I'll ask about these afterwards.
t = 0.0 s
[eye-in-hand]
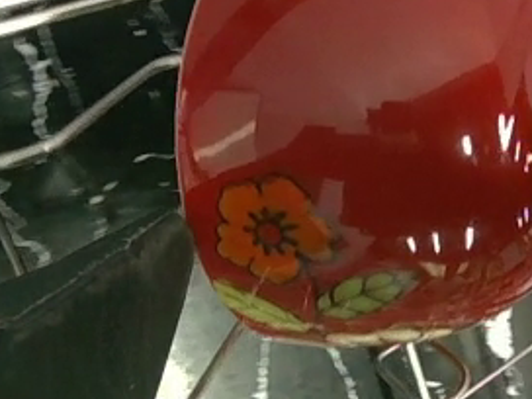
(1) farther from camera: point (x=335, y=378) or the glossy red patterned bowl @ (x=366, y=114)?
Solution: I'd go with point (x=335, y=378).
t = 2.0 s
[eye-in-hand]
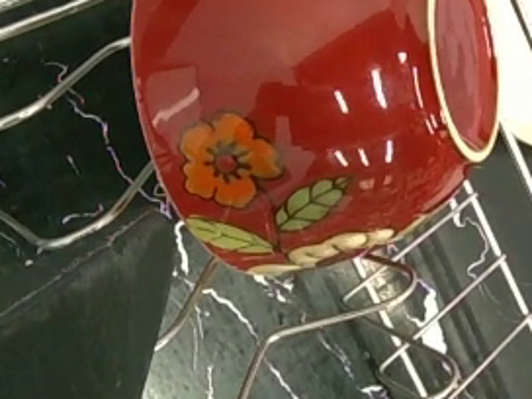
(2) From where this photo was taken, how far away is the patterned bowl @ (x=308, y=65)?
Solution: That's 17.0cm.
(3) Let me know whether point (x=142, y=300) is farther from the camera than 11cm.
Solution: Yes.
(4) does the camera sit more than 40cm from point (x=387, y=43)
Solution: No.
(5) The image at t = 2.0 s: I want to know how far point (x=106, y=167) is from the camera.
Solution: It's about 27.1cm away.
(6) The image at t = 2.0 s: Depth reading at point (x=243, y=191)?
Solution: It's roughly 18.4cm from the lens.
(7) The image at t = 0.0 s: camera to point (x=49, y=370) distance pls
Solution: I'd say 10.4cm.
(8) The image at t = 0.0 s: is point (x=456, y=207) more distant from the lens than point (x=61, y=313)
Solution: Yes.
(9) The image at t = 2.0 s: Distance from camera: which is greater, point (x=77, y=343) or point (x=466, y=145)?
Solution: Point (x=466, y=145) is deeper.
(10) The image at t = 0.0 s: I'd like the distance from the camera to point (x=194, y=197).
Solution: About 13.9cm from the camera.
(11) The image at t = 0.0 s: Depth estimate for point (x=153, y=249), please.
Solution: It's roughly 14.0cm from the lens.
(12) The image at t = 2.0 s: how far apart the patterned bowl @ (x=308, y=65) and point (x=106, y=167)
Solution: About 12.0cm.
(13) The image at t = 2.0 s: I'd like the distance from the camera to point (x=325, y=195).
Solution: Depth: 18.2cm.
